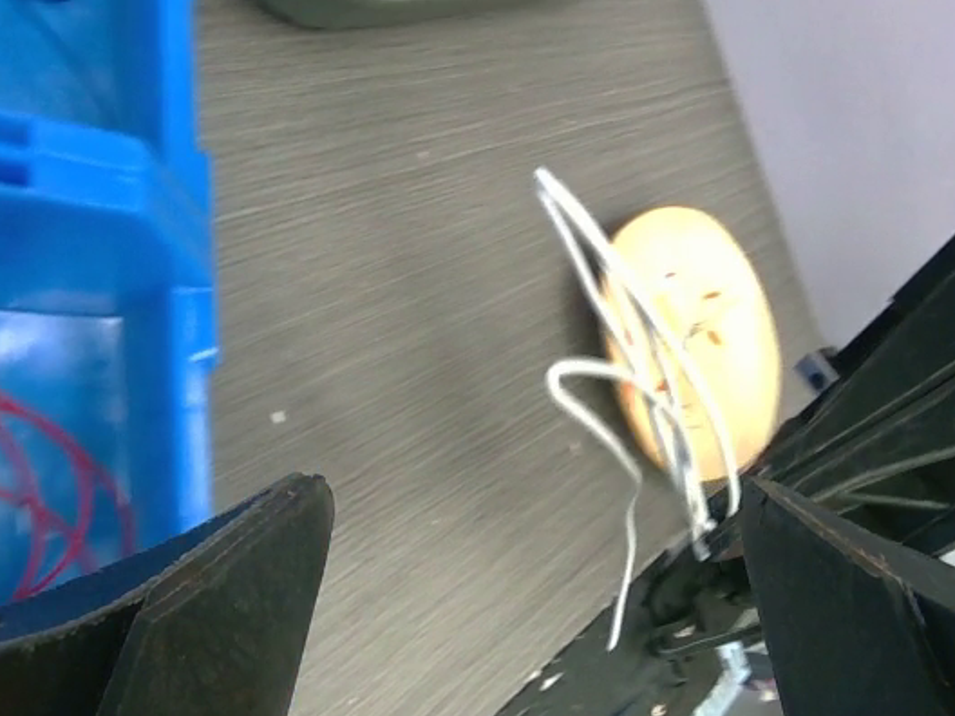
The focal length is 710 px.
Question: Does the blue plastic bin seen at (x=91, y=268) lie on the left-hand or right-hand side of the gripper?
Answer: left

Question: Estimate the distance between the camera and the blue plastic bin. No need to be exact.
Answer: 0.23 m

